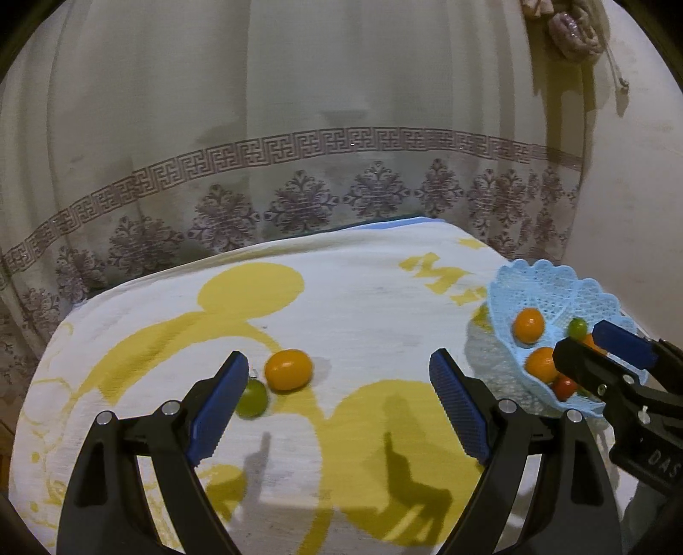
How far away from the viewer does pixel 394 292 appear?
31.3cm

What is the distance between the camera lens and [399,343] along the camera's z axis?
25.3 centimetres

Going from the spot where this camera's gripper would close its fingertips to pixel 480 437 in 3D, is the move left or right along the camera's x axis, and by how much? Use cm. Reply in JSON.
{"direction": "right", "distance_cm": 4.4}

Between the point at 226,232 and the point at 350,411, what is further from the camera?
the point at 226,232

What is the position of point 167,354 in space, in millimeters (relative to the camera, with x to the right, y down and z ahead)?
(-193, 83, 245)

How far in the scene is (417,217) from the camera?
0.568 meters

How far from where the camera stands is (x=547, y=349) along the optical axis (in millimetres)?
174

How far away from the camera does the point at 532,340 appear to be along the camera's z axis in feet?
0.699

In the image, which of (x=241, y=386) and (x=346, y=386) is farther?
(x=346, y=386)

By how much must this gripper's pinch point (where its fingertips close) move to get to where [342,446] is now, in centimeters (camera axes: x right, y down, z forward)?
(0.4, 9.3, 4.3)

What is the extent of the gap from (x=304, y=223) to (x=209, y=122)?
0.264 metres

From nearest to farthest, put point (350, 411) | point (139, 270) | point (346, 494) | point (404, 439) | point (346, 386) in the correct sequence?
point (346, 494), point (404, 439), point (350, 411), point (346, 386), point (139, 270)

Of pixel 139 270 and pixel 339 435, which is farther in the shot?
pixel 139 270

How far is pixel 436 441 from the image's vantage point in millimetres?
167

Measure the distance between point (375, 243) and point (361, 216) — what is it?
0.517 ft

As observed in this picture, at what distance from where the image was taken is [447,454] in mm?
156

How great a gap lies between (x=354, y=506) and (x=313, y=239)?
365 millimetres

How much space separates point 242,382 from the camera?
10.5 cm

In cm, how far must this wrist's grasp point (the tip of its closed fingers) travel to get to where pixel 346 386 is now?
10.8

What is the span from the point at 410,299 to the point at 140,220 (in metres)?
0.476

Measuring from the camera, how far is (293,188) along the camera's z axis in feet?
1.473

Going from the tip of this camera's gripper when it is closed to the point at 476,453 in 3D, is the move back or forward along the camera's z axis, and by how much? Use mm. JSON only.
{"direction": "back", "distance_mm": 69}

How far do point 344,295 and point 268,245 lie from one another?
0.168m

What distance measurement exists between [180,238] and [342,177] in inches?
12.84

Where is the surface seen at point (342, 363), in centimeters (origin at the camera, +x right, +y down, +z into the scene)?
(0.5, 7.7, 24.1)

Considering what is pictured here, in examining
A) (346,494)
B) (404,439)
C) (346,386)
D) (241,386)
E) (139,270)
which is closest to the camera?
(241,386)

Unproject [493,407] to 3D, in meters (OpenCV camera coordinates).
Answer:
(0.052, 0.042, 0.069)
